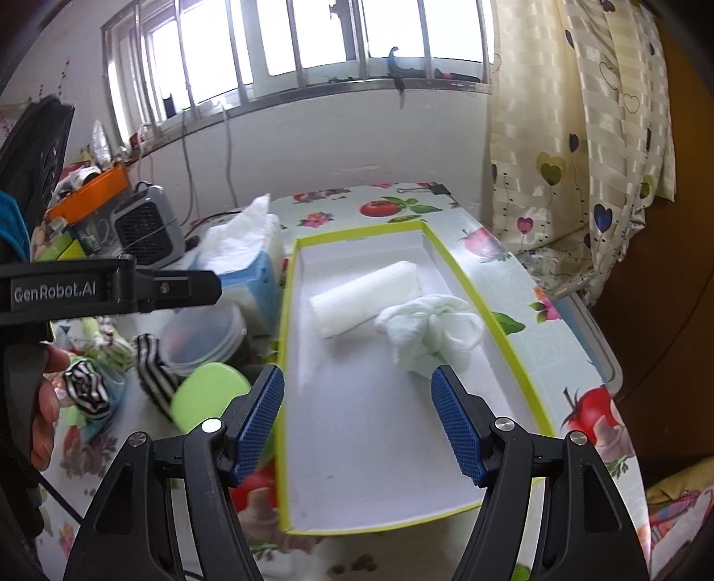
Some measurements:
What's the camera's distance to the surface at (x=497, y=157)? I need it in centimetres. ~47.9 centimetres
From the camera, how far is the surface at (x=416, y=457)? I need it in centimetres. ~14.6 centimetres
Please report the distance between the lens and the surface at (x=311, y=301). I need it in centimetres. ~23.0 centimetres
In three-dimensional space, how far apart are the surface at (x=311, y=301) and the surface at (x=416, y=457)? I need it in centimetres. ~14.7 centimetres
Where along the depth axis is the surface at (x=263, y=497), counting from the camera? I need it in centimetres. ~13.5 centimetres
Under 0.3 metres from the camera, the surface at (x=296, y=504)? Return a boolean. true
